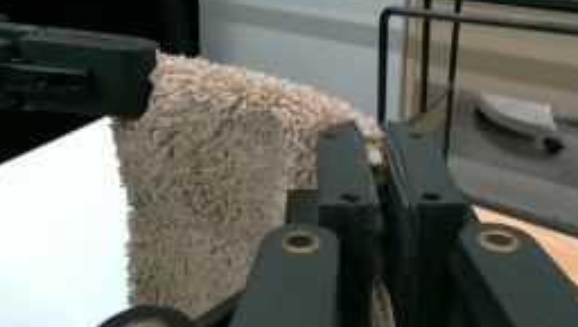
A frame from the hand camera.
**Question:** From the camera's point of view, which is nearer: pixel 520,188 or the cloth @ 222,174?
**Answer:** cloth @ 222,174

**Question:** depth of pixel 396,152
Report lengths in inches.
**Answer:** 4

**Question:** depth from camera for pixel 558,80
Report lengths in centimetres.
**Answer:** 131

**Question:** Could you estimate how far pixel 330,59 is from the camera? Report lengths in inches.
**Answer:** 66

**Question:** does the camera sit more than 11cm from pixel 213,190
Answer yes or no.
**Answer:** yes

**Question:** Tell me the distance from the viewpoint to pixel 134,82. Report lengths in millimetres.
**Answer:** 168

